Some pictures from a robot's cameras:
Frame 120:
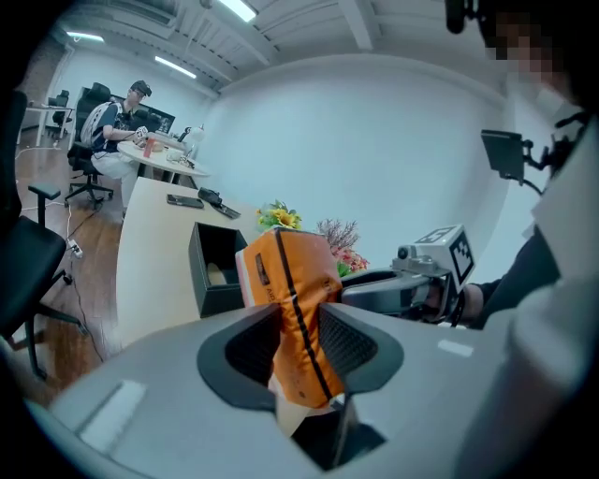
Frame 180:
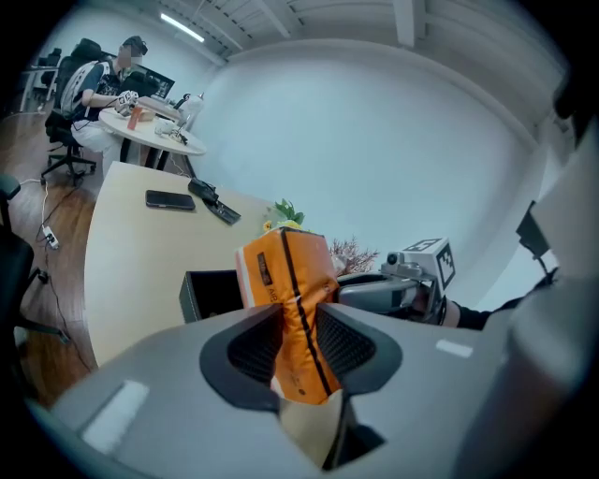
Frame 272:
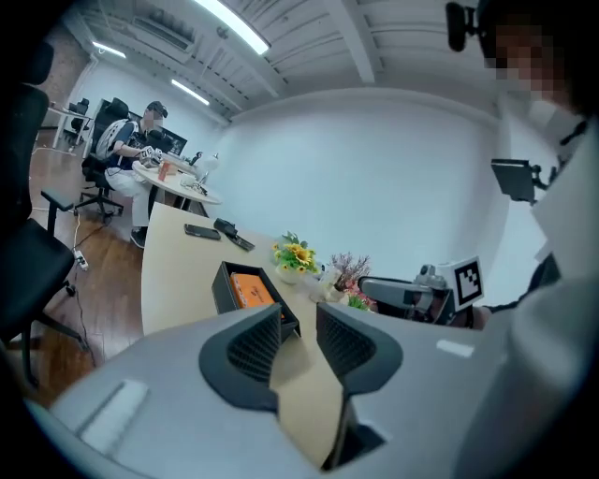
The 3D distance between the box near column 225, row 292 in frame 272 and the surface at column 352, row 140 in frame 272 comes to 1.60 meters.
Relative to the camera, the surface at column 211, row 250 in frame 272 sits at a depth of 0.51 meters.
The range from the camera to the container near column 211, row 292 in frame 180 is 0.24 meters.
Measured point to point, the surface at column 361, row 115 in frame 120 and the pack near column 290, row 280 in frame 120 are 1.48 meters apart.
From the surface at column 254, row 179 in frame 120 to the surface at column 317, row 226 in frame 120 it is 1.32 meters.
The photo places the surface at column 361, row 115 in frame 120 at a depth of 0.94 meters.
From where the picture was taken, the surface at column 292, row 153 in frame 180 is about 1.17 meters away.
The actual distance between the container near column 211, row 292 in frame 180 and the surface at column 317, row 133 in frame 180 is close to 1.33 meters.
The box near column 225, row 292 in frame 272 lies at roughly 0.28 meters from the camera.
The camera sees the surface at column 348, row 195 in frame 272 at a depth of 1.16 meters.
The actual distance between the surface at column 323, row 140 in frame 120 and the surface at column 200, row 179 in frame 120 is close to 2.73 meters.
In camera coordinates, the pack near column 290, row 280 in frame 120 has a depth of 0.11 meters.
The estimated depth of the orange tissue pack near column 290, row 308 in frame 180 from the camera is 0.11 meters.
